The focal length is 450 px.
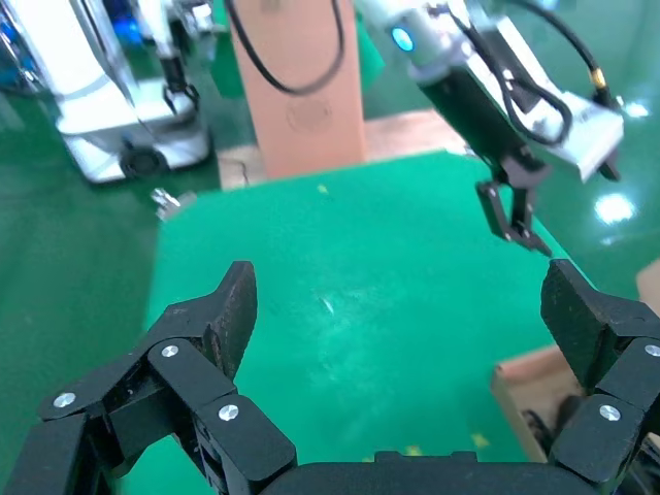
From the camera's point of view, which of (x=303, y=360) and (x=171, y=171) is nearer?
(x=303, y=360)

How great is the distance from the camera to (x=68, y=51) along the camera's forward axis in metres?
1.622

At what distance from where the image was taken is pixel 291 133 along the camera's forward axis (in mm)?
1481

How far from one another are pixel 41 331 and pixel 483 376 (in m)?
1.414

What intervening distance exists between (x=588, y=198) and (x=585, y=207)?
52 millimetres

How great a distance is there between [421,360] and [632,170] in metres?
1.392

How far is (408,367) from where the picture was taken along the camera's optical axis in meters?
0.496

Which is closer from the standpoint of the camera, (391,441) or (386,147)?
(391,441)

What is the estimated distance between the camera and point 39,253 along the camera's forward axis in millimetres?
1697

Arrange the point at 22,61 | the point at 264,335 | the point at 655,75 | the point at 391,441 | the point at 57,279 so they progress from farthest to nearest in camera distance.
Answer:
the point at 22,61
the point at 655,75
the point at 57,279
the point at 264,335
the point at 391,441

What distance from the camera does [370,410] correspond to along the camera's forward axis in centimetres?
46.2

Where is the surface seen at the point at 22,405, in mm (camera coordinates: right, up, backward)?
(-810, -420, -1259)

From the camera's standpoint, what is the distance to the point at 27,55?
2814 mm

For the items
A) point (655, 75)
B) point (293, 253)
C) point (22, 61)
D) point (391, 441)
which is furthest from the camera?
point (22, 61)

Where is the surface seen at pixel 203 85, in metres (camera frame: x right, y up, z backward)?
(-0.654, 0.851, -2.431)

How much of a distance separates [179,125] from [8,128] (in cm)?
115.7

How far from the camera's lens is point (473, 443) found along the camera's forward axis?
42.6cm

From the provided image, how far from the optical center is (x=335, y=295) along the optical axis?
58.2cm

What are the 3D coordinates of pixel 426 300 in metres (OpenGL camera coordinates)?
(0.123, -0.067, -0.561)

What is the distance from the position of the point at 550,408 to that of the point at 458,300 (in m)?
0.167

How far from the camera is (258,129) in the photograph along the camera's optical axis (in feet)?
4.861

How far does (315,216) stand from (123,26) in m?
3.116

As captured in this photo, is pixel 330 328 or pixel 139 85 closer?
pixel 330 328
